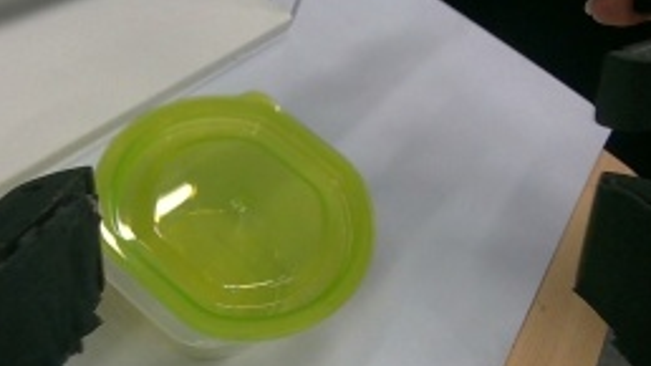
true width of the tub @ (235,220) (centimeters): 10.0
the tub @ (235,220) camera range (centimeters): 20.6
